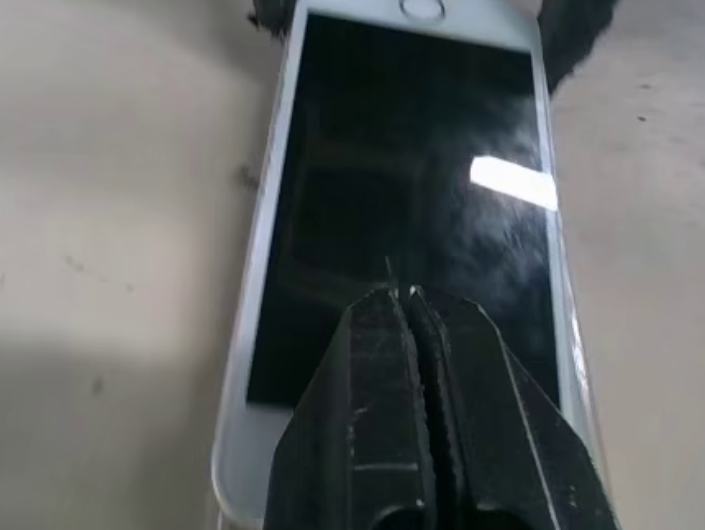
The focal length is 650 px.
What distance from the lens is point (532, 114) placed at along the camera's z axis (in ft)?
0.44

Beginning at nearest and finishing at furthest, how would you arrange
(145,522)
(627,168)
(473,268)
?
1. (145,522)
2. (473,268)
3. (627,168)

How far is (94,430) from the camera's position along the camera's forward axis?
0.10 metres

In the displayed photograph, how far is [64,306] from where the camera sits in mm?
110

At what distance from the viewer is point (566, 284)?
11.6cm

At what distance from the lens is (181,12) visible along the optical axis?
155mm

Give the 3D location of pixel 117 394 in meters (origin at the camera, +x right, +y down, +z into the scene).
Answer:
(-0.038, 0.021, 0.102)

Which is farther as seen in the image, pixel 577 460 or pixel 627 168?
pixel 627 168

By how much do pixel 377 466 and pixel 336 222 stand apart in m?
0.06

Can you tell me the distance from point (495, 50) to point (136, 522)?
115 millimetres

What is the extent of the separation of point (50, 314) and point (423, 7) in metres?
0.10

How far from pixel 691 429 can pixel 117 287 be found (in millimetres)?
106

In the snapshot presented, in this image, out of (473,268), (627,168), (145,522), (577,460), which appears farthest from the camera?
(627,168)

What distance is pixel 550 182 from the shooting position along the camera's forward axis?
12.6cm

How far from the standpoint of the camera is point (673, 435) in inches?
4.49

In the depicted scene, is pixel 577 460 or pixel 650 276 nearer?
pixel 577 460

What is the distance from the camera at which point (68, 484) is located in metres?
0.09

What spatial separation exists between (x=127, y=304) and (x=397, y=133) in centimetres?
5.9

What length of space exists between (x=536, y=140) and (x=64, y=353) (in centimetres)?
9.6

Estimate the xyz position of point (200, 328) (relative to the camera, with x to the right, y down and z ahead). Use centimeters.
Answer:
(-2.6, 1.1, 11.0)

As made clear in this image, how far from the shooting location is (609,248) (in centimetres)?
13.7

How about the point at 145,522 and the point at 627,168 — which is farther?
the point at 627,168

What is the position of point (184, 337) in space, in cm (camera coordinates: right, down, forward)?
(-2.8, 1.2, 10.9)
